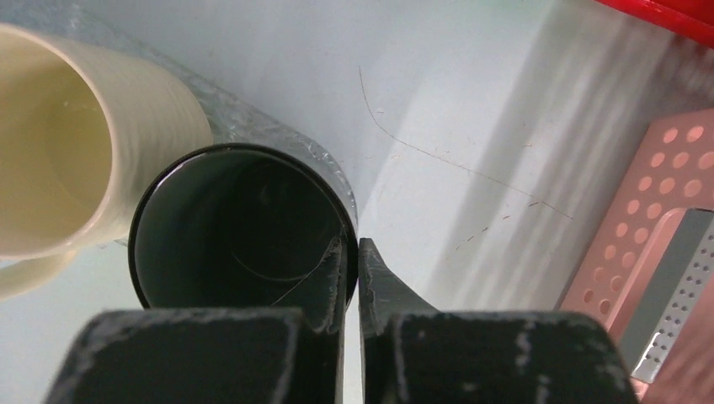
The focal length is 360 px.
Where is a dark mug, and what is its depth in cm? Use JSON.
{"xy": [242, 222], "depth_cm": 20.2}
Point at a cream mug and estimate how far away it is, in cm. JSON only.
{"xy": [82, 142], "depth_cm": 21.5}
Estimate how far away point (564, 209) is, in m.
0.233
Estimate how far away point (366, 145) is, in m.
0.225
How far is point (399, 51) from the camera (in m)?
0.218
